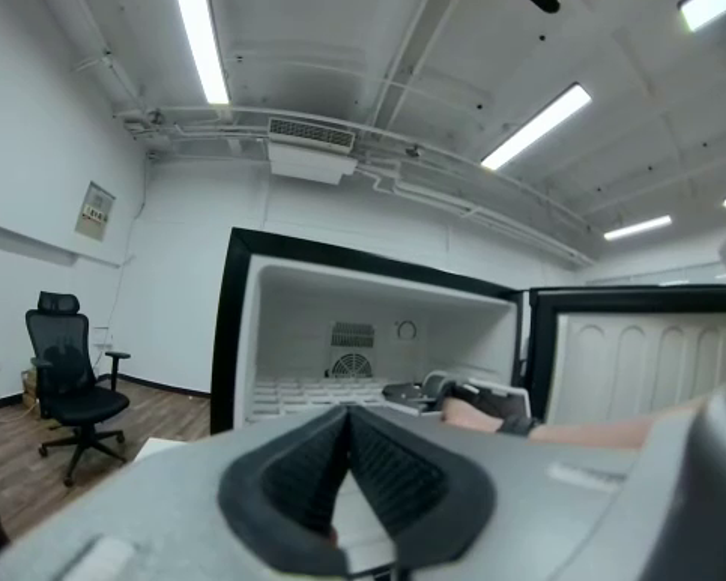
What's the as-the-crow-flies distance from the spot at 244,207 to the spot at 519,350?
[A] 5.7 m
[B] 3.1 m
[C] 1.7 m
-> B
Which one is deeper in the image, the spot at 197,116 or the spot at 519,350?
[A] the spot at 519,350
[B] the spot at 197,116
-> B
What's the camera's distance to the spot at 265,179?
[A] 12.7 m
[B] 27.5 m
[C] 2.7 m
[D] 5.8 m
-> C
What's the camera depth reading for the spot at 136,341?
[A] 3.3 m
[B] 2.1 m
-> B
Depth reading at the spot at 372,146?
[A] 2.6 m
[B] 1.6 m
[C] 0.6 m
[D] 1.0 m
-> A
